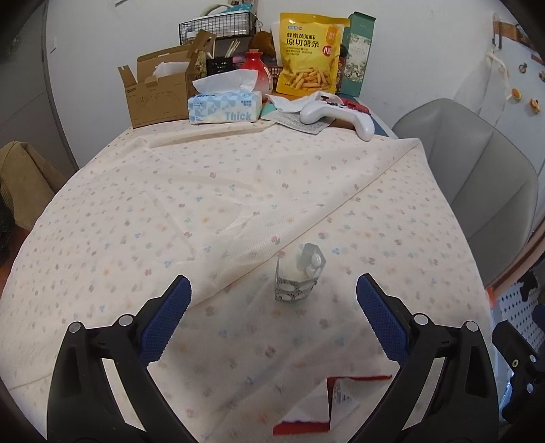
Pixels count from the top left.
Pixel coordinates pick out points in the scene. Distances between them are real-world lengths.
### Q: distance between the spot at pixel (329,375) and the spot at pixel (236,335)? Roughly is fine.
8 centimetres

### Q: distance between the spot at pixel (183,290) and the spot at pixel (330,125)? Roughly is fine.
41 centimetres

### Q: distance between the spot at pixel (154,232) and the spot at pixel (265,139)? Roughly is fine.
23 centimetres

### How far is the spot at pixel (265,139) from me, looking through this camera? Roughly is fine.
33 centimetres

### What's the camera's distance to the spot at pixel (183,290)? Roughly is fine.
10 centimetres

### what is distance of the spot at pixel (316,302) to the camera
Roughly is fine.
16 centimetres

